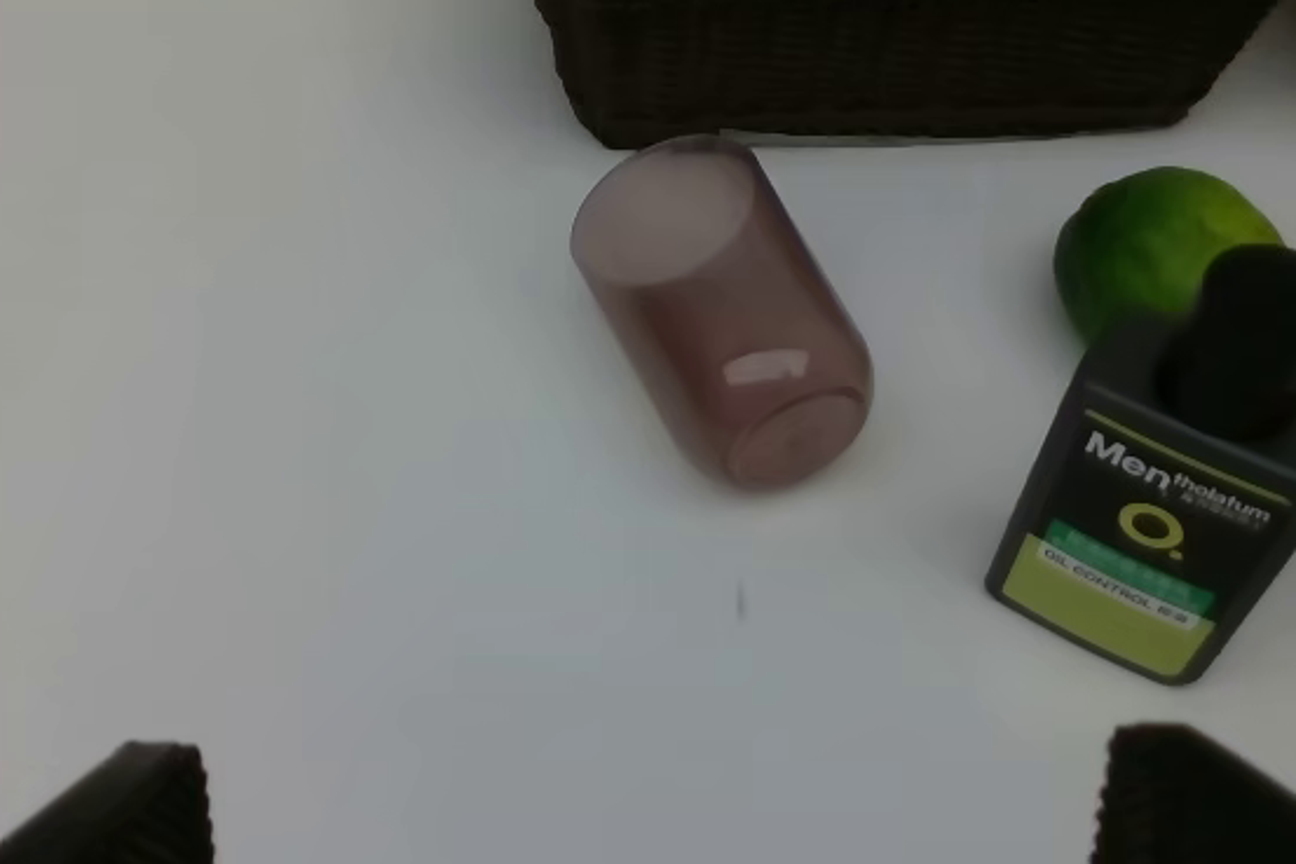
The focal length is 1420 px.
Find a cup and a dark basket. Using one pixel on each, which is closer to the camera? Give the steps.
Cup: at (725, 307), depth ≈ 40.9 cm
Dark basket: at (887, 38), depth ≈ 48.5 cm
Comparison: 40.9 < 48.5
Closer to the camera: cup
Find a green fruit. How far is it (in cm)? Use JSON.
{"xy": [1154, 249], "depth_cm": 44.0}
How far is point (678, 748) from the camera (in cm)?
39.4
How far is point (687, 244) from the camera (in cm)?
42.2
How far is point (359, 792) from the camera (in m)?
0.385
